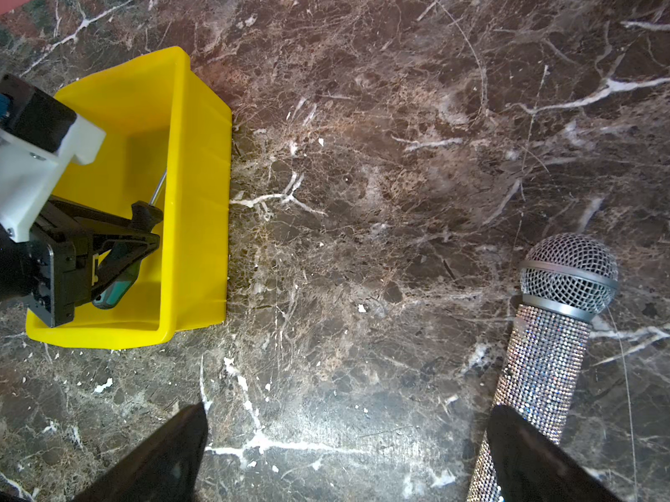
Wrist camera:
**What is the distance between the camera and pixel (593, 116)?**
20.0 cm.

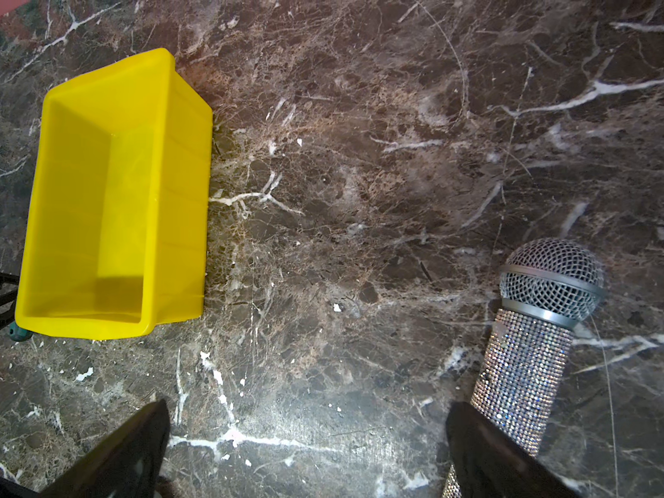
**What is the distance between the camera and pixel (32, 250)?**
24.5 cm.

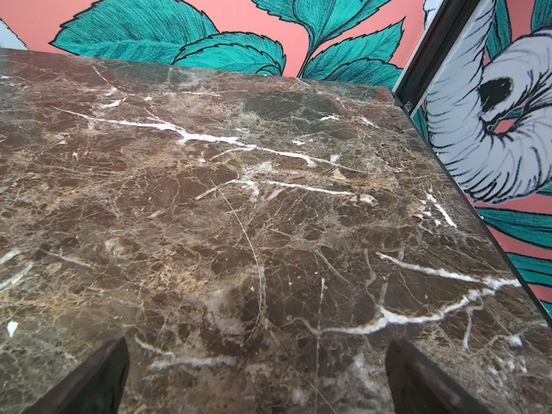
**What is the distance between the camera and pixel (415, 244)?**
22.4 cm.

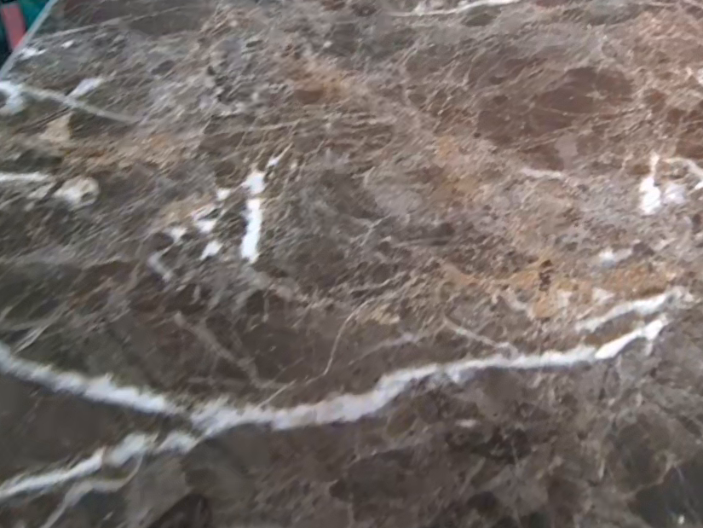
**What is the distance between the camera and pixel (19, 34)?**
35.9 cm.

